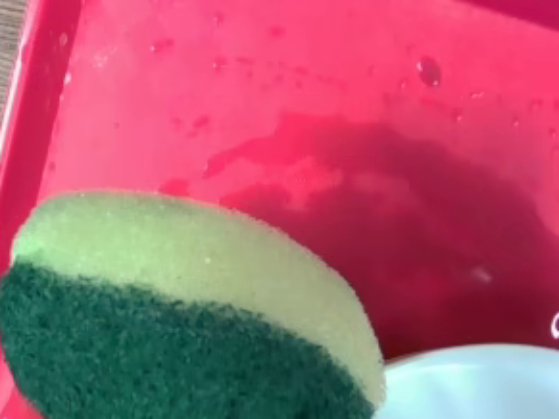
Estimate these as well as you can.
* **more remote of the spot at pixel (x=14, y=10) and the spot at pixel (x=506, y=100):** spot at pixel (x=506, y=100)
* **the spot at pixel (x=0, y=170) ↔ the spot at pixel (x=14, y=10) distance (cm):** 5.1
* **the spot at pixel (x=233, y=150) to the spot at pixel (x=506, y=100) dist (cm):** 9.1
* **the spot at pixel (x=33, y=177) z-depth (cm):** 18.6
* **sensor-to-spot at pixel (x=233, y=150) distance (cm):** 20.4
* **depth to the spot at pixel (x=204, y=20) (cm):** 19.8
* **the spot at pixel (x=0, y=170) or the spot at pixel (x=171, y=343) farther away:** spot at pixel (x=0, y=170)
